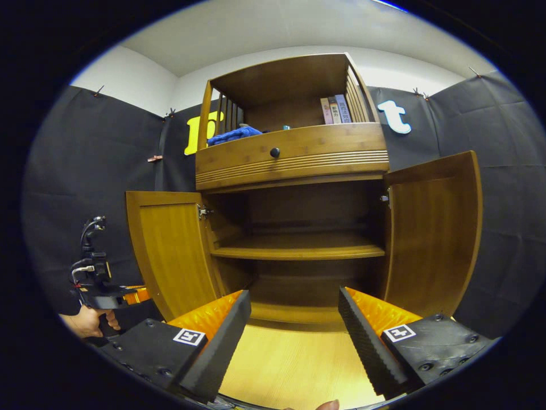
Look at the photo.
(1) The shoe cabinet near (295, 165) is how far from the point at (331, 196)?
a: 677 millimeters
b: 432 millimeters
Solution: b
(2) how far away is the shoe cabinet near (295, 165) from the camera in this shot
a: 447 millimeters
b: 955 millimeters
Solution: a
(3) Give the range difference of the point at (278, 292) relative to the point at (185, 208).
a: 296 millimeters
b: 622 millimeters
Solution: a
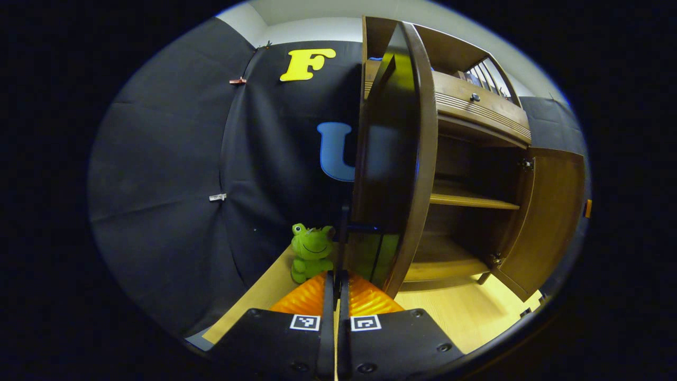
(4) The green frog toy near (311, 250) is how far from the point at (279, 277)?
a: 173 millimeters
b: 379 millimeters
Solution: a
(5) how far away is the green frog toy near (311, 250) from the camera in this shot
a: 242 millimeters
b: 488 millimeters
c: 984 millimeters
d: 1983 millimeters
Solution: b
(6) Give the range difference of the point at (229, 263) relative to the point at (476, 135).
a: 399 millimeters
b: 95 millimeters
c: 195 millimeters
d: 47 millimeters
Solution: a
